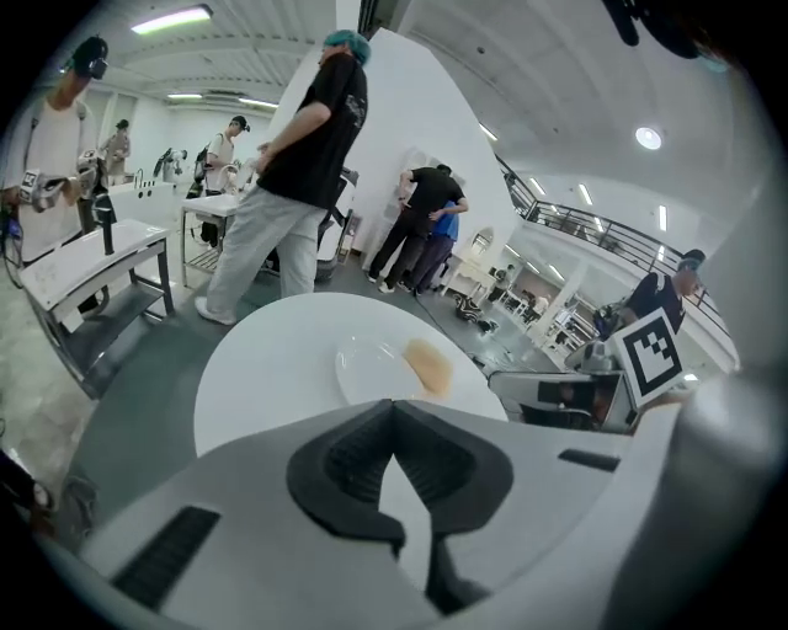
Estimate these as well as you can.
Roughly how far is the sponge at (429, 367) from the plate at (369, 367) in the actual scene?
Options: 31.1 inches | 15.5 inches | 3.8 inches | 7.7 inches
3.8 inches

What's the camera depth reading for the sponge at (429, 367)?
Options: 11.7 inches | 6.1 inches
11.7 inches

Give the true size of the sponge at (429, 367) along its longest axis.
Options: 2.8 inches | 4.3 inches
4.3 inches

